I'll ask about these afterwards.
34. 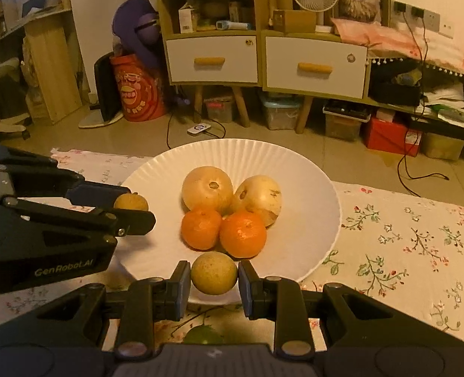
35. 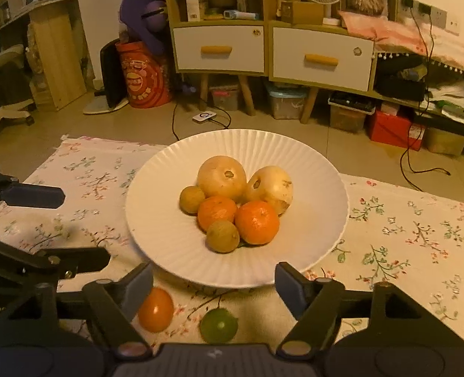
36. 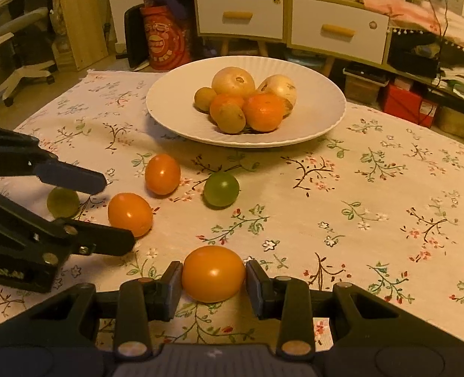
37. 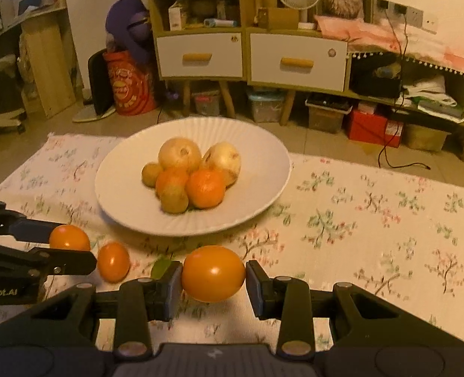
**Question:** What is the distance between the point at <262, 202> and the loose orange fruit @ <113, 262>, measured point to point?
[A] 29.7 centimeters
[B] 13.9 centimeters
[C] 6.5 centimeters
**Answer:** B

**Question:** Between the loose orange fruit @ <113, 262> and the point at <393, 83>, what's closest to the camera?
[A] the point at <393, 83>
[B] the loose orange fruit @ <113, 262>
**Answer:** B

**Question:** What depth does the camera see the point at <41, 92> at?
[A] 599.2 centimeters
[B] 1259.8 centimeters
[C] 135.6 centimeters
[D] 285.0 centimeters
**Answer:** C

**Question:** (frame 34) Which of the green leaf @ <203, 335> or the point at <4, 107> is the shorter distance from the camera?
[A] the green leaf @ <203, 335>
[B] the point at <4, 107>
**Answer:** A

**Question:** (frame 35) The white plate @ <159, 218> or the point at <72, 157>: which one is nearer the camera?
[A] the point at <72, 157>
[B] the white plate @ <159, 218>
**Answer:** B

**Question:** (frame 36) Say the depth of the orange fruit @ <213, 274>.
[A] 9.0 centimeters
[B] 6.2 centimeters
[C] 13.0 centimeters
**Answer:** C

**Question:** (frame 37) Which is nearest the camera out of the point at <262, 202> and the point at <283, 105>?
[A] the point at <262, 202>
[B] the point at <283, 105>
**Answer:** A

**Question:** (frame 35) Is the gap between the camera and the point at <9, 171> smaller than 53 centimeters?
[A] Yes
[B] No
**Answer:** B

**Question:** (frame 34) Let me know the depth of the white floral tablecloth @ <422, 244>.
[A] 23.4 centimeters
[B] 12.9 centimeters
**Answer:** A

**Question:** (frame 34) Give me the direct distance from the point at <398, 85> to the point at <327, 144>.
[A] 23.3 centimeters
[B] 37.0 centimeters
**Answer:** B

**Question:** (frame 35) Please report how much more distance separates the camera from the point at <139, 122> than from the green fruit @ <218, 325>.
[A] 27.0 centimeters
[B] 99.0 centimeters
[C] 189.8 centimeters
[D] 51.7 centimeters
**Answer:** B

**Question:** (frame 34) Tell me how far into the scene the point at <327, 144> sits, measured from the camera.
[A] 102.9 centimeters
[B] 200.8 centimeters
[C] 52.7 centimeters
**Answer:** A

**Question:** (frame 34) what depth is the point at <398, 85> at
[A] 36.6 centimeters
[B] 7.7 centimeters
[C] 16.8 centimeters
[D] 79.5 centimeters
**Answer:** D

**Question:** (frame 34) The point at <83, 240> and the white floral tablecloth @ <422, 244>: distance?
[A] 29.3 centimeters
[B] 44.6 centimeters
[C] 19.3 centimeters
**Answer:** A

